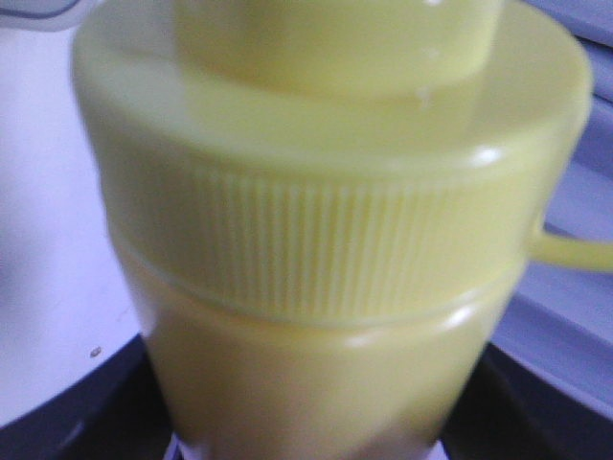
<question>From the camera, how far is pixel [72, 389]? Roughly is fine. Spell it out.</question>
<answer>Seven centimetres</answer>
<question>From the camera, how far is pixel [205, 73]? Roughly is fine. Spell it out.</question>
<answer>Seven centimetres</answer>
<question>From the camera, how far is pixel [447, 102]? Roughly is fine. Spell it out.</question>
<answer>Seven centimetres</answer>
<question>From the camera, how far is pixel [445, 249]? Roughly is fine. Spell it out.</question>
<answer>Six centimetres</answer>
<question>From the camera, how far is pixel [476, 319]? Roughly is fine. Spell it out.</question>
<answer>Seven centimetres</answer>
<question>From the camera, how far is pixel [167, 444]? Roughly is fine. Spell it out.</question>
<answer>Six centimetres</answer>
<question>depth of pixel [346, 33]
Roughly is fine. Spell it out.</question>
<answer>Seven centimetres</answer>
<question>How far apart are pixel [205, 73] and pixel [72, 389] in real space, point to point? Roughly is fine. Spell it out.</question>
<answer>Five centimetres</answer>
